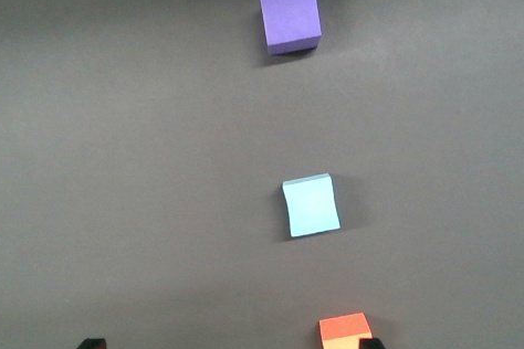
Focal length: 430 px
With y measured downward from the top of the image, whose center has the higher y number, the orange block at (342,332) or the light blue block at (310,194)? The orange block.
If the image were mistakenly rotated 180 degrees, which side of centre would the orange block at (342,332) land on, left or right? Left.
